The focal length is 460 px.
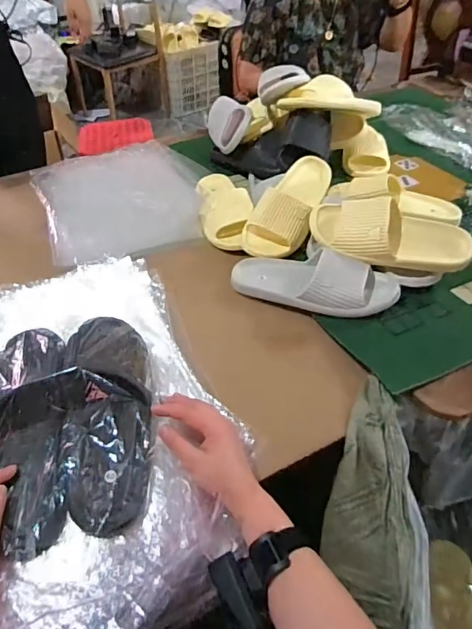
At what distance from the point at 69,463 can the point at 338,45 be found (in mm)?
1580

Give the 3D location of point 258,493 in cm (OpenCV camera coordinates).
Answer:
(2.1, 19.2, 51.9)

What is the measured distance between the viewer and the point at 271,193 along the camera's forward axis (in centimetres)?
85.0

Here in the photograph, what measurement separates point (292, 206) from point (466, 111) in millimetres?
828

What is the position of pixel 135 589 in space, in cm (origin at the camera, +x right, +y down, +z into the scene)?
(-10.3, 27.0, 46.5)

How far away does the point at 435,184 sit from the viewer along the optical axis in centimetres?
109.2

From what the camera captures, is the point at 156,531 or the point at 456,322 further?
the point at 456,322

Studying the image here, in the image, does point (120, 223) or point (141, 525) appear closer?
point (141, 525)

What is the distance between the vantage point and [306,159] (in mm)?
914

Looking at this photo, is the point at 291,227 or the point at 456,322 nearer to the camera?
the point at 456,322

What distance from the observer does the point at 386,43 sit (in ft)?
4.990

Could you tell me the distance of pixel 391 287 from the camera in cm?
77.0

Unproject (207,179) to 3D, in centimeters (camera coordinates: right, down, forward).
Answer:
(-7.0, -31.2, 102.0)

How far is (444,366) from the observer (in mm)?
719

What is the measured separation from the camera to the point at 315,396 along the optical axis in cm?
66.2

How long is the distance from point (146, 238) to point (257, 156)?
1.075 feet

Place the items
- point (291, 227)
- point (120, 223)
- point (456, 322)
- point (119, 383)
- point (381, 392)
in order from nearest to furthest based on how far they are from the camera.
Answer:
1. point (119, 383)
2. point (381, 392)
3. point (456, 322)
4. point (291, 227)
5. point (120, 223)

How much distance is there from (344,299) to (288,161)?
0.388m

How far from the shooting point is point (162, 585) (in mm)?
470

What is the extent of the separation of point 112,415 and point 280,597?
0.249 meters

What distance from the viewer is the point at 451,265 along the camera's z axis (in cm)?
78.3

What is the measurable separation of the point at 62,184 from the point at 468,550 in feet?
3.546

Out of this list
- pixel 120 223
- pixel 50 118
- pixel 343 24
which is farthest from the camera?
pixel 50 118
